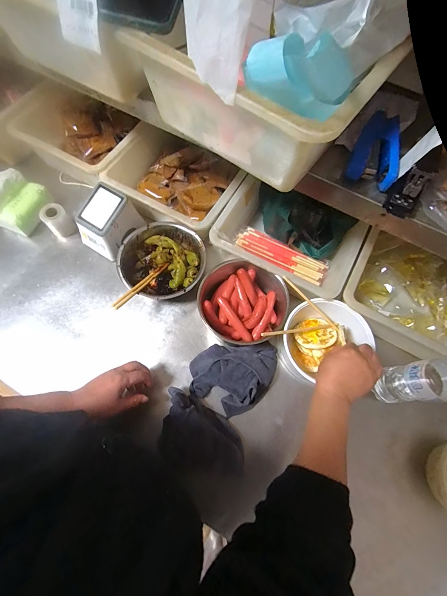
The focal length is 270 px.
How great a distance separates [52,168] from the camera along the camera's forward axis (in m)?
0.724

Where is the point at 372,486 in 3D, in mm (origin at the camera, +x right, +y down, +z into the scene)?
(285, 359, 524)

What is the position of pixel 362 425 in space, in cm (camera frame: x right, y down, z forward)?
(30.7, 28.2, 60.6)

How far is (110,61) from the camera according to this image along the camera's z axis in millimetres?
354

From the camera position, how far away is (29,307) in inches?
23.74

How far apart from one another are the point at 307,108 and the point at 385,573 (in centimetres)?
68.9

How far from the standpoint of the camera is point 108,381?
1.423ft

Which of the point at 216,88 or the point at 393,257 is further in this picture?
the point at 393,257

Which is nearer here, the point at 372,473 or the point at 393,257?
the point at 372,473

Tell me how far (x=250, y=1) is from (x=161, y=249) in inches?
18.21

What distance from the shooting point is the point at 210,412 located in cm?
52.4

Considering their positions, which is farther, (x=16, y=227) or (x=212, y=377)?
(x=16, y=227)

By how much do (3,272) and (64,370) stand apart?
28.5 centimetres

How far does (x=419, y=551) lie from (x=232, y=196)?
71.8cm

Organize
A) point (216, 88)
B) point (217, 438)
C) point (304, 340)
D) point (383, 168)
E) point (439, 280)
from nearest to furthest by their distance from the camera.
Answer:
point (216, 88) → point (383, 168) → point (217, 438) → point (304, 340) → point (439, 280)

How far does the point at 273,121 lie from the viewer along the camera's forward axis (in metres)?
0.259

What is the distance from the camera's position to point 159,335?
22.95 inches

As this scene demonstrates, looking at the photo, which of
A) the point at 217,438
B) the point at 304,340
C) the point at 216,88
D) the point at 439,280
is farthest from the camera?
the point at 439,280

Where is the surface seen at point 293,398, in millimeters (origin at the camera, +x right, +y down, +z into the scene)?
(140, 201, 545)

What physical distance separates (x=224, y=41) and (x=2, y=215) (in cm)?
62.4

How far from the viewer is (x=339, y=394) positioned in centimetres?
40.1

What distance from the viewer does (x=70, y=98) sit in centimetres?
72.3

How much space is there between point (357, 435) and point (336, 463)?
301 millimetres
